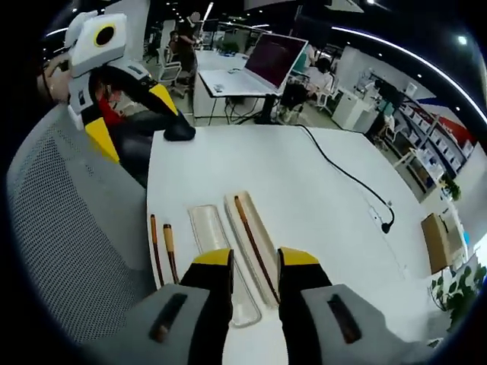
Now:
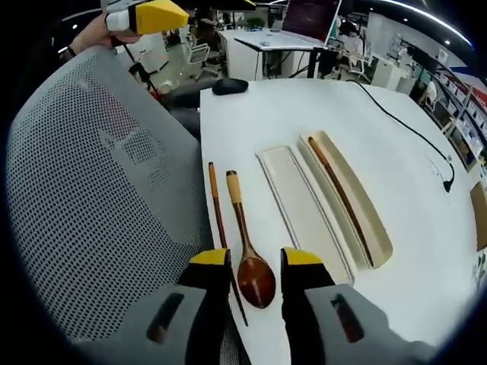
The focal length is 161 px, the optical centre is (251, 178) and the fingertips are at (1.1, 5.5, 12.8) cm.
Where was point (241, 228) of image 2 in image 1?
[173, 273]
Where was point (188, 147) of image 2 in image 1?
[135, 197]
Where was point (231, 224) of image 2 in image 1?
[167, 268]
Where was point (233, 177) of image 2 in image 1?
[168, 230]
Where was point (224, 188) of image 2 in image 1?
[161, 238]
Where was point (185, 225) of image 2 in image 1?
[136, 257]
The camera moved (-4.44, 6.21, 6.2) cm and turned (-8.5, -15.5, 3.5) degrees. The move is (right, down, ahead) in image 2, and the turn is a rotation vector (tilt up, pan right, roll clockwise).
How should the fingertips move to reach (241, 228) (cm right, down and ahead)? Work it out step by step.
In image 1: (173, 273)
Lens distortion: too large to triangulate
Estimated depth ≈ 19.2 cm
Right of the camera ≈ -1.3 cm
Down from the camera ≈ 6.2 cm
Offset = (right, down, depth) - fingertips = (-1.3, 6.2, 19.2) - (1.1, 5.5, 12.8) = (-2.4, 0.7, 6.4) cm
Would closing now pinch that exact spot? no
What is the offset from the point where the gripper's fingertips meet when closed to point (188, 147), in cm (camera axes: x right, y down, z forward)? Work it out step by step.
In image 1: (135, 197)
Lens distortion: too large to triangulate
Estimated depth ≈ 25.6 cm
Right of the camera ≈ -10.8 cm
Down from the camera ≈ -5.1 cm
Offset = (right, down, depth) - fingertips = (-10.8, -5.1, 25.6) - (1.1, 5.5, 12.8) = (-11.9, -10.6, 12.8) cm
Would closing now pinch that exact spot? no
